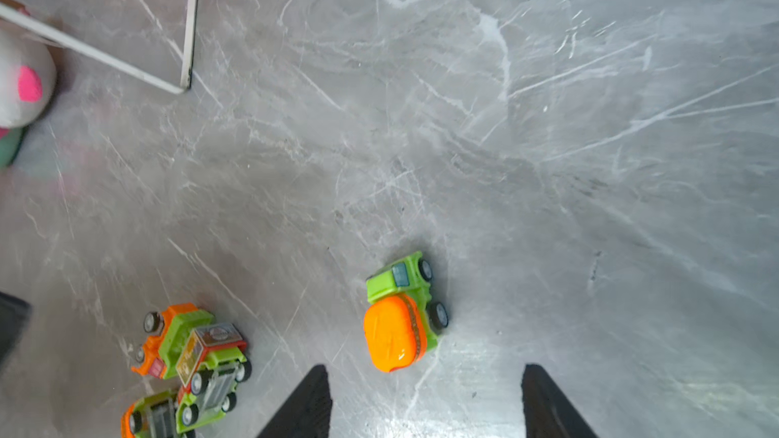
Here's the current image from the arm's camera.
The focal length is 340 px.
Which side would I find the truck near x=402, y=313 on relative to my fingers, left or right?
left
What's the forward offset of the truck near x=402, y=313 from the fingertips along the tool axis?
approximately 5.4 centimeters
